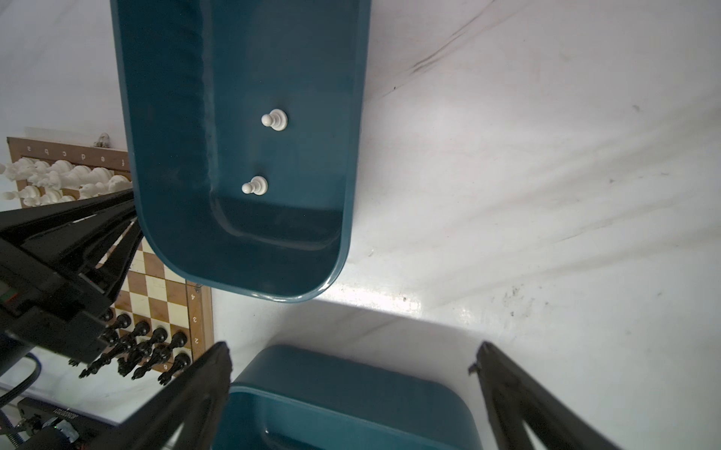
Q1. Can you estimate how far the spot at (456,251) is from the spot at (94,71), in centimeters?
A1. 37.9

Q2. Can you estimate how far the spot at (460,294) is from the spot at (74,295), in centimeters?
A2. 26.3

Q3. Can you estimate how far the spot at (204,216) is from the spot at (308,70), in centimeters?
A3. 14.5

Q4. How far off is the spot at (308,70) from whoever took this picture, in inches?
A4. 7.8

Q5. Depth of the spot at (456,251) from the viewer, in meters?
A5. 0.207

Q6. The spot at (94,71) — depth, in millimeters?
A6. 249

